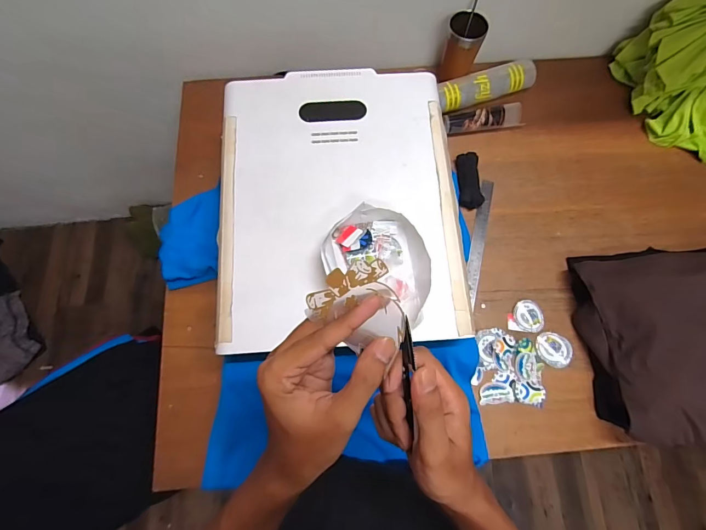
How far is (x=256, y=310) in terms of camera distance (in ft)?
1.90

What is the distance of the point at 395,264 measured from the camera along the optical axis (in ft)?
1.89

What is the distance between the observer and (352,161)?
0.65m

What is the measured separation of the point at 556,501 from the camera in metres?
1.33

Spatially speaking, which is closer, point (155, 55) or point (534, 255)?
point (534, 255)

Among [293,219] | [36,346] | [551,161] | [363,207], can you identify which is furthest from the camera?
[36,346]

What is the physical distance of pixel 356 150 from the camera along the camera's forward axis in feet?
2.14

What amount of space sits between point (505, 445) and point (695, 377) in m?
0.35

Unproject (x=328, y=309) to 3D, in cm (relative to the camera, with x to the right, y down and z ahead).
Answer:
(-1.7, 3.1, 25.9)

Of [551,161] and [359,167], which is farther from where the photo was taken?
[551,161]

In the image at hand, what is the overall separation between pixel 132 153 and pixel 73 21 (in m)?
0.49

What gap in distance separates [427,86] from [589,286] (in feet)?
1.58

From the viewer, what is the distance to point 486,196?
826 mm

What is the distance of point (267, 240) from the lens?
613 millimetres

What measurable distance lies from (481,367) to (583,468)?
1050 millimetres

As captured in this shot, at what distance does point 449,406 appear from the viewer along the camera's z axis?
0.911 feet

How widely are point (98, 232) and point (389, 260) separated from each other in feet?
5.34

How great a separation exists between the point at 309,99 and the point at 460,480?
640 mm

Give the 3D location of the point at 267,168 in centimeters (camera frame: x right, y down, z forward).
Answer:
(-15.0, -16.8, 63.6)

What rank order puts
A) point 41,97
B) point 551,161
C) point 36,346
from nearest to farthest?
1. point 551,161
2. point 41,97
3. point 36,346

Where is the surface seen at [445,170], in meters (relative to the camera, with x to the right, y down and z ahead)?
(0.162, -0.166, 0.641)

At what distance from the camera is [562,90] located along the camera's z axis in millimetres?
895

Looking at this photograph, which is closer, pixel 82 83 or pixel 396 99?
pixel 396 99
